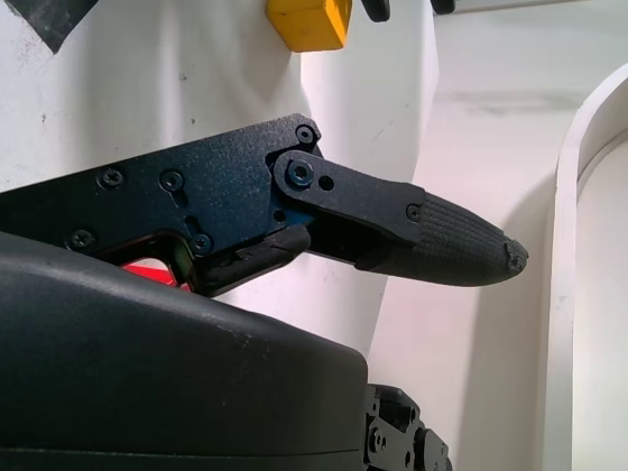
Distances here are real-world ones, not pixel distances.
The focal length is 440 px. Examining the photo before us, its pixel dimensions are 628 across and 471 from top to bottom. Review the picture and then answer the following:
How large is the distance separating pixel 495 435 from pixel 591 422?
155 millimetres

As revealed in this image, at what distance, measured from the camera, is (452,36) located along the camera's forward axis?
1319 millimetres

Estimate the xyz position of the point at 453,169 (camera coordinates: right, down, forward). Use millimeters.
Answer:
(350, -164, 1095)

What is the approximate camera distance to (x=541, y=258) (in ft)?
2.946

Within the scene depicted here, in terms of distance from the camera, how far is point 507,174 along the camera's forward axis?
104.2 cm

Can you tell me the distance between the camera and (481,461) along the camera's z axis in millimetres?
708

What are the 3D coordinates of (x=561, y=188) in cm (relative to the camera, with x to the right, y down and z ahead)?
(44.5, -8.4, 77.3)

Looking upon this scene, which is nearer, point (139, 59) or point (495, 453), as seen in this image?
point (139, 59)

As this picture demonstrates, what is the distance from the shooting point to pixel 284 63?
0.363 meters

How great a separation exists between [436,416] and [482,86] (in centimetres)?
88.6

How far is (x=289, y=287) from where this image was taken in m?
0.408

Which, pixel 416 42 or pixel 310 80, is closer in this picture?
pixel 310 80

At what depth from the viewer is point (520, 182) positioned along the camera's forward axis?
1.021 meters

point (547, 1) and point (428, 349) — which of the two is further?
point (547, 1)

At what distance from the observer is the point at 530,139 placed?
1.073 m

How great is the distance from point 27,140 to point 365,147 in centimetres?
42.4

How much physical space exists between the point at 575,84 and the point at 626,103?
0.257m
